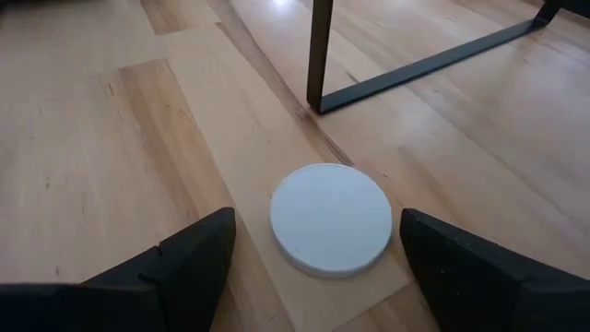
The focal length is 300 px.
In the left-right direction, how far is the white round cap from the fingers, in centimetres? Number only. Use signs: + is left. -0.4
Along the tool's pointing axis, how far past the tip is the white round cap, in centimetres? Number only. 0.6
